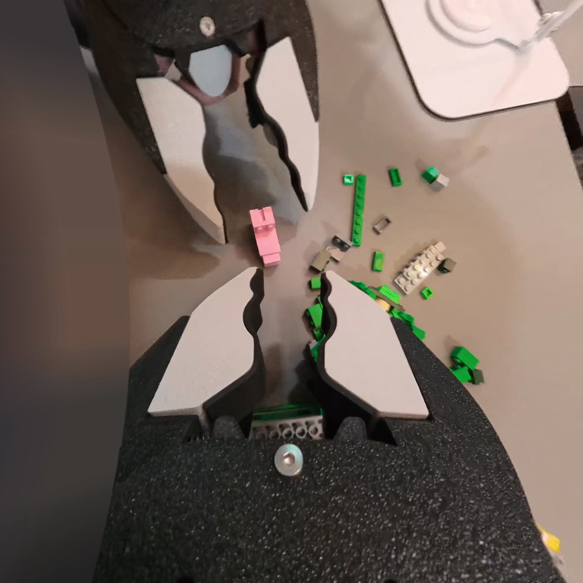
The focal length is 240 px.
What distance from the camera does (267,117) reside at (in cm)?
13.8

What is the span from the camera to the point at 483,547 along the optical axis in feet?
0.129

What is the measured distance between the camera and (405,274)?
0.198m

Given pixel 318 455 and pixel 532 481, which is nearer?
pixel 318 455

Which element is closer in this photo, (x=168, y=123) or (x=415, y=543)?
(x=415, y=543)

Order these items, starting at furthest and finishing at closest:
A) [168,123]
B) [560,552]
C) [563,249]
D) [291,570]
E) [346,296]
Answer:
[563,249], [560,552], [168,123], [346,296], [291,570]

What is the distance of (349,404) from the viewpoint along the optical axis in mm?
66

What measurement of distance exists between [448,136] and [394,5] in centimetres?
14.8

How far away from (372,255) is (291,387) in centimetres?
12.5

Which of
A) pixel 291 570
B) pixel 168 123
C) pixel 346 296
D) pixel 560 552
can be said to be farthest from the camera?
pixel 560 552

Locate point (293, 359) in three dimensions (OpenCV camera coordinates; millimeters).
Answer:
(1, 52, 186)

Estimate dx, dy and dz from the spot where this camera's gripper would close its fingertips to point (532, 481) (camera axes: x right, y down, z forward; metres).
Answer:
(0.184, 0.155, 0.044)

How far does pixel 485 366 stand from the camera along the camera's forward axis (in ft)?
0.653

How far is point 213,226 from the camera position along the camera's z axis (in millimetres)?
162

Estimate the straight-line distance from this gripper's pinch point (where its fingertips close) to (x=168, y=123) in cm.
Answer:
10.1

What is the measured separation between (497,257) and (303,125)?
0.200 m

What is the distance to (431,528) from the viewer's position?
4.1cm

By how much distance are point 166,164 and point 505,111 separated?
319mm

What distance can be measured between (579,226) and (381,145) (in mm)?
201

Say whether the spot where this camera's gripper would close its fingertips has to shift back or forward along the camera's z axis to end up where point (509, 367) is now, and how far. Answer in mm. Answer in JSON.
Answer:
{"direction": "forward", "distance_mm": 57}

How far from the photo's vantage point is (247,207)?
0.662 feet

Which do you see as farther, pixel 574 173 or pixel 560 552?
pixel 574 173

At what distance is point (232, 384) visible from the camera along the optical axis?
68 mm

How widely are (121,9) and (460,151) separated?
263 mm

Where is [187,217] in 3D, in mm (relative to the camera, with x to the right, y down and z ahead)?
(-83, -59, 196)

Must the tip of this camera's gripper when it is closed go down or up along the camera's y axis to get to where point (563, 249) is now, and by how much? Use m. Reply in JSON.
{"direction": "up", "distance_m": 0.028}

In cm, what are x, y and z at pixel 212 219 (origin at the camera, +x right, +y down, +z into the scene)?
(-5.1, -4.6, 15.8)
